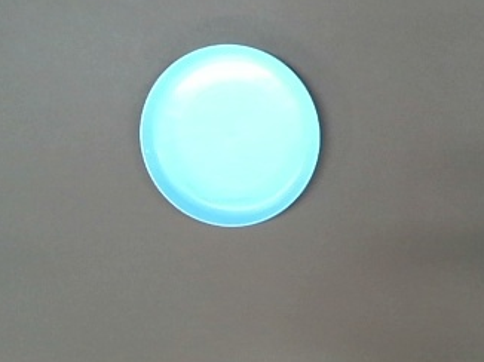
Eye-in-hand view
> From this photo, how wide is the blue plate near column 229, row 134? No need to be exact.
19cm
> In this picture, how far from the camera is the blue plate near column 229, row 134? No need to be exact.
60cm
